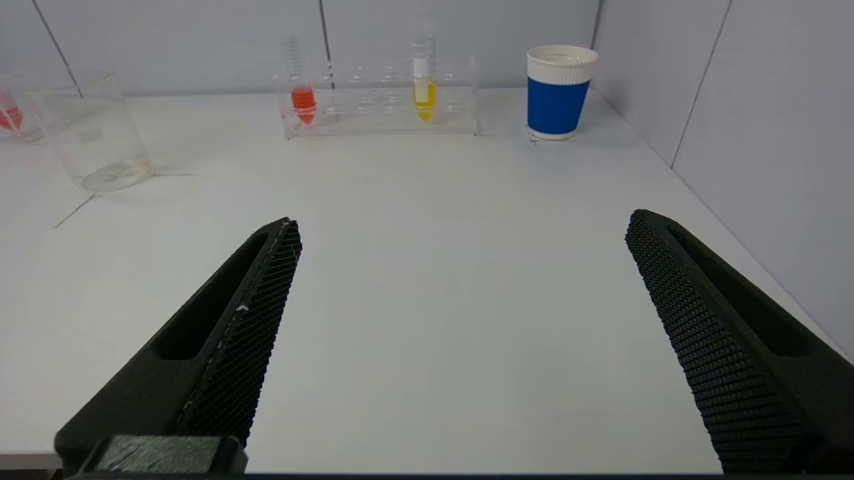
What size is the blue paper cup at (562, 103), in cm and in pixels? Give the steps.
Physical span ≈ 11.0 cm
Opposite edges: (562, 45), (562, 139)
Span in the image = 139 - 45 = 94 px
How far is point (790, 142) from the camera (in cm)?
30.6
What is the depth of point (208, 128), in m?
0.567
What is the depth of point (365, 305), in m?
0.307
